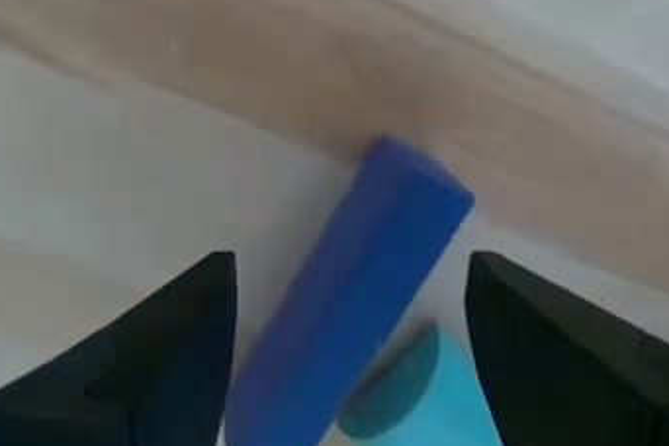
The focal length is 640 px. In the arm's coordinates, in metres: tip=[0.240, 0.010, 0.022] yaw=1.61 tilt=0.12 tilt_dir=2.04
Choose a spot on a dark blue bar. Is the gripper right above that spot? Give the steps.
Dark blue bar: at (345, 304)
Going straight down, the gripper lands at: (326, 209)
Offset right in the image ≈ 0.001 m
Offset up in the image ≈ -0.014 m
Image right, in the arm's axes = (cos(yaw), sin(yaw)) = (cos(1.61), sin(1.61)) = (-0.039, 0.999)
Image up, in the arm's axes = (-sin(yaw), cos(yaw)) = (-0.999, -0.039)
Move = offset right × image right + offset up × image up = 0.001 × (-0.039, 0.999) + (-0.014) × (-0.999, -0.039) = (0.014, 0.002) m
Target = tip + move = (0.240, 0.010) + (0.014, 0.002) = (0.254, 0.012) m
Distance to move = √(0.014² + 0.002²) = 0.014 m
Lined up (within 0.02 m)? 0.014 < 0.02, so yes
